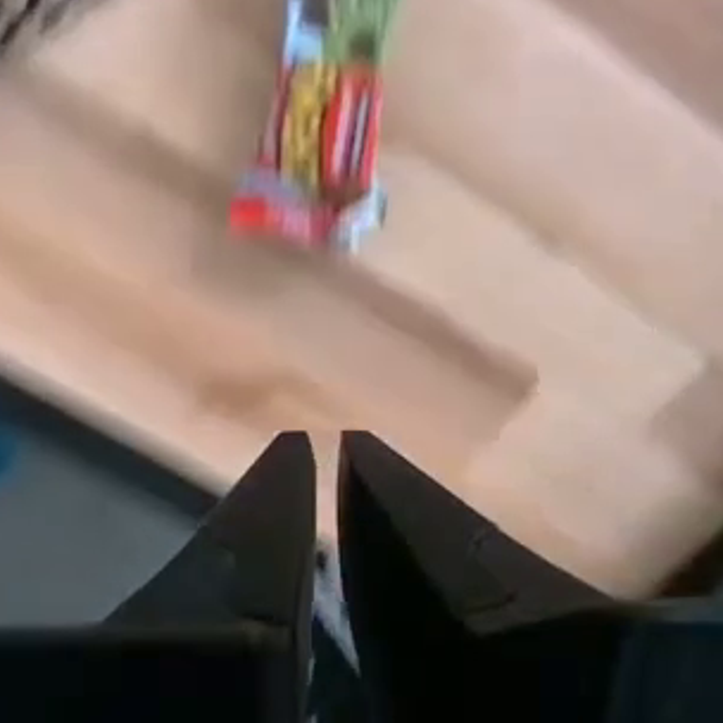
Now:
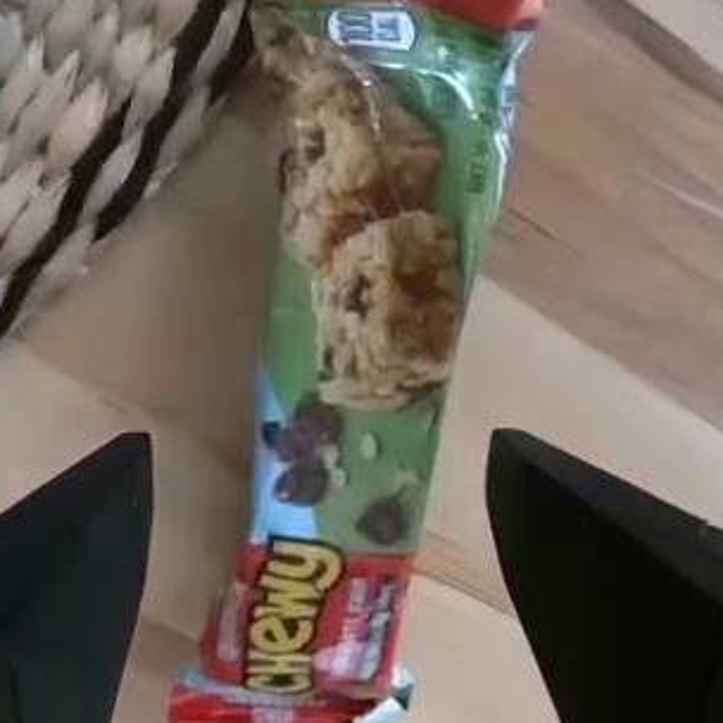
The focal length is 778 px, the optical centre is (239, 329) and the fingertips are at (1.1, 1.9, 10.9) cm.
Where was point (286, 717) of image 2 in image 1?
[305, 217]
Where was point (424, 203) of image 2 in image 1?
out of view
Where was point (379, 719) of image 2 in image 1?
[362, 231]
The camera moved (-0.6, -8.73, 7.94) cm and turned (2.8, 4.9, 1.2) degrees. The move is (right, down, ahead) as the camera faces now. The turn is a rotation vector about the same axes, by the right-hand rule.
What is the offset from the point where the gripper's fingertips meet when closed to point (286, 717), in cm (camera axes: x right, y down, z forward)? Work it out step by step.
Match in image 1: (305, 217)
Lens distortion: small
Without the rotation = (305, 217) rotated by (-2.8, -4.9, -1.2) degrees = (236, 255)
Disparity in y = 255 − 717 = -462 px
Pixels from centre = 255 − 329 = -74 px
Depth = (focal length × move down − pixels from centre × move ahead) ÷ disparity = (778 × (-8.73) − (-74) × 7.94) ÷ (-462) = (-6791.94 − (-587.56)) ÷ (-462) = -6204.38 ÷ (-462) = 13.4 cm
Right of the camera = (x − centre x) × depth ÷ focal length = (286 − 239) × 13.4 ÷ 778 = 0.8 cm
Down from the camera = (y − centre y) × depth ÷ focal length = (717 − 329) × 13.4 ÷ 778 = 6.7 cm
From the fingertips = (right, down, depth) − fingertips = (0.8, 6.7, 13.4) − (1.1, 1.9, 10.9) = (-0.3, 4.8, 2.5) cm
Between the fingers? no
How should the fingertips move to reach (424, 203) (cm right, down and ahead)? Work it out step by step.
Match in image 1: out of view, so can't triangulate
Depth by eye ≈ 10.6 cm
Right of the camera = (x − centre x) × depth ÷ focal length = (424 − 239) × 10.6 ÷ 778 = 2.5 cm
Down from the camera = (y − centre y) × depth ÷ focal length = (203 − 329) × 10.6 ÷ 778 = -1.7 cm
From the fingertips = (right, down, depth) − fingertips = (2.5, -1.7, 10.6) − (1.1, 1.9, 10.9) = (1.4, -3.6, -0.3) cm
Between the fingers? no
